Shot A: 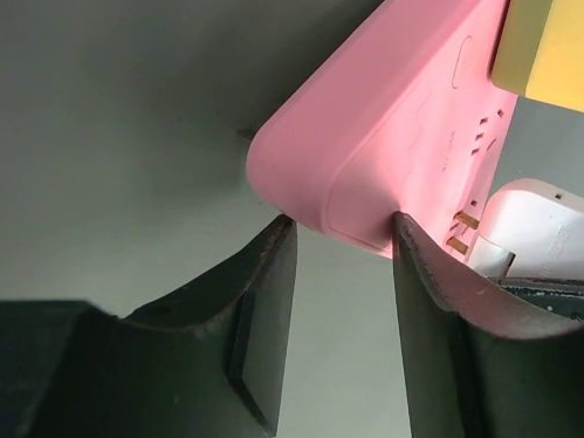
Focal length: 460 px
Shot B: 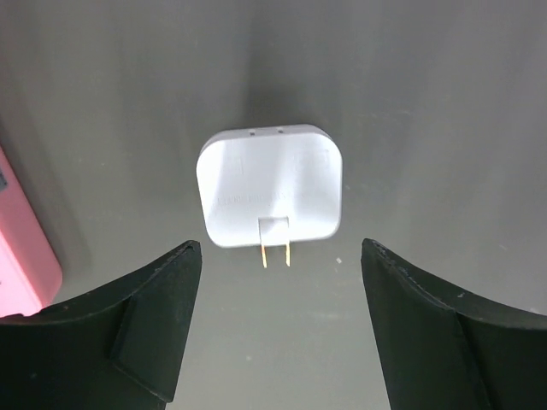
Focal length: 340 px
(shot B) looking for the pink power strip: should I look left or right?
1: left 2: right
1
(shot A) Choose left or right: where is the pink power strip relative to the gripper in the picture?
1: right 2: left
1
